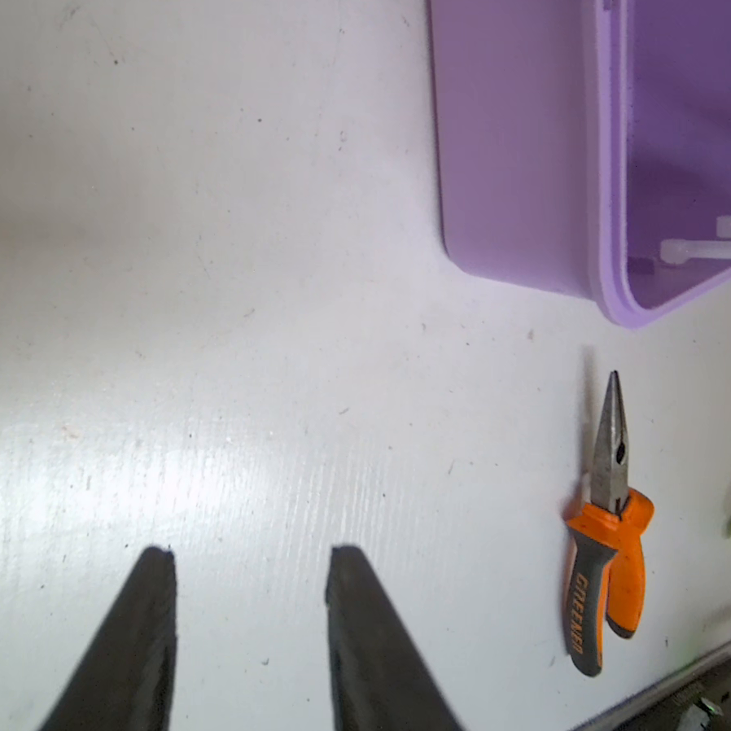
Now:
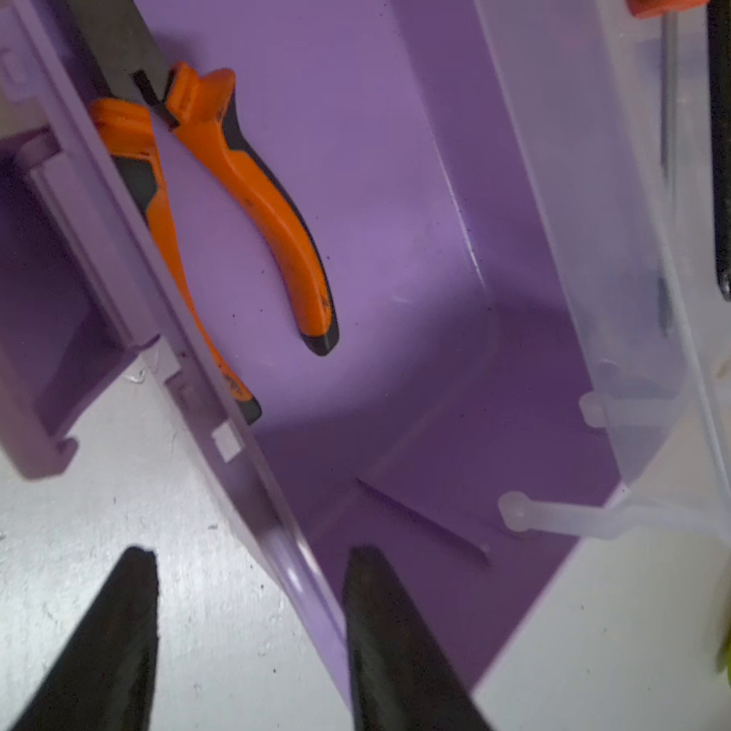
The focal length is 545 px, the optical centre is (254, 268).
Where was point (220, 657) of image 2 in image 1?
[439, 312]
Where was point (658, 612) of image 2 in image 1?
[697, 459]
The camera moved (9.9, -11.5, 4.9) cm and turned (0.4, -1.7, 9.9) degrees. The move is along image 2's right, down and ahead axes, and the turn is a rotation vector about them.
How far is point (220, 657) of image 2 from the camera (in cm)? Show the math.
Match in image 1: (439, 312)
Lens distortion: small, but non-square pixels can throw off triangulation
Depth by eye ≈ 17.9 cm
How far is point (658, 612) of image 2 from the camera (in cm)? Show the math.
Match in image 1: (697, 459)
Lens distortion: small, but non-square pixels can throw off triangulation
Depth by eye ≈ 31.2 cm
